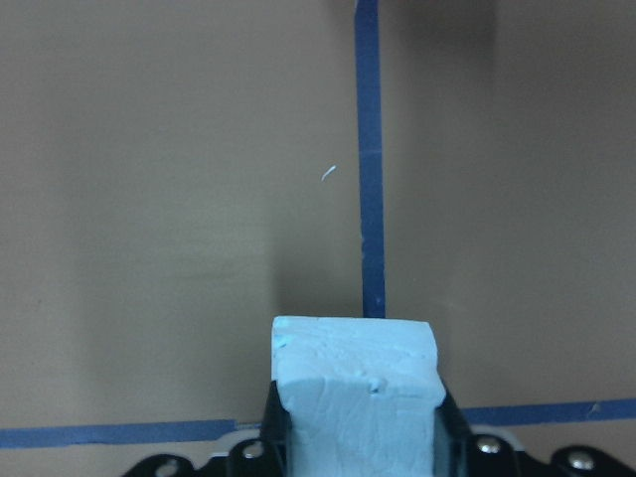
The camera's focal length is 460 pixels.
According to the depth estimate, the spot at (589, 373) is twenty-one centimetres from the camera.
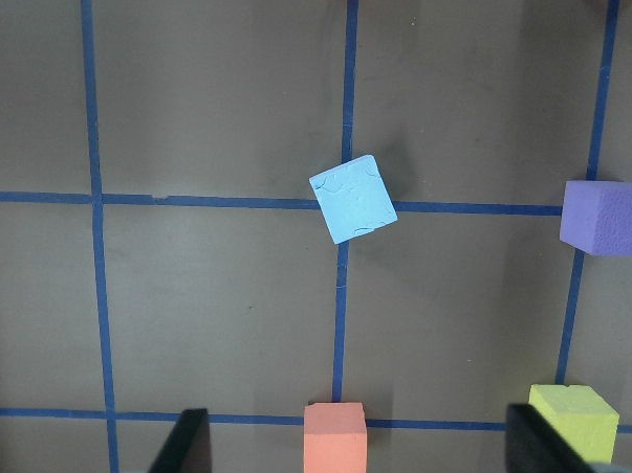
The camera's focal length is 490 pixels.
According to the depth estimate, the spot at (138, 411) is fifty-three centimetres from the camera.
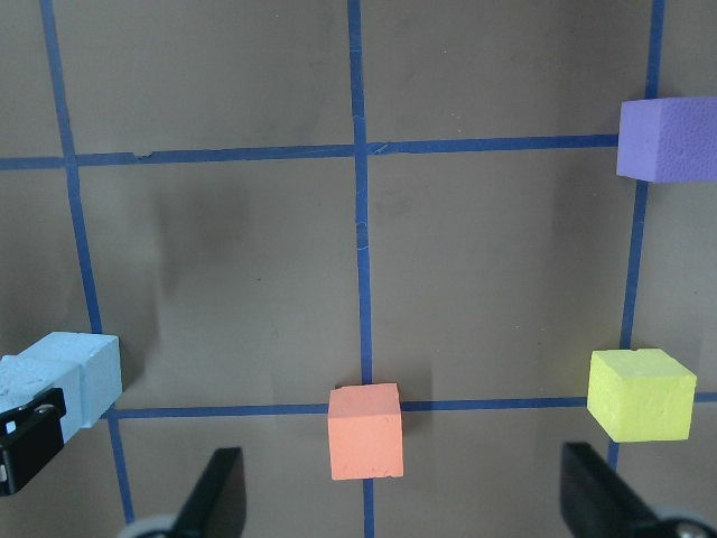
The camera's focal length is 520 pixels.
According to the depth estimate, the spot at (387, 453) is forty-four centimetres from the camera.
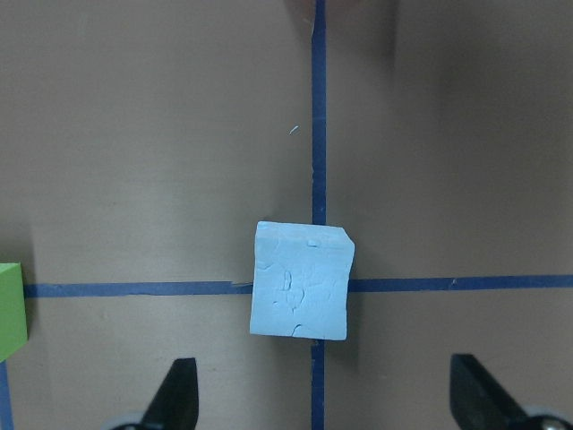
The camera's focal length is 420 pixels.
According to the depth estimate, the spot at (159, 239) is thirty centimetres from the camera.
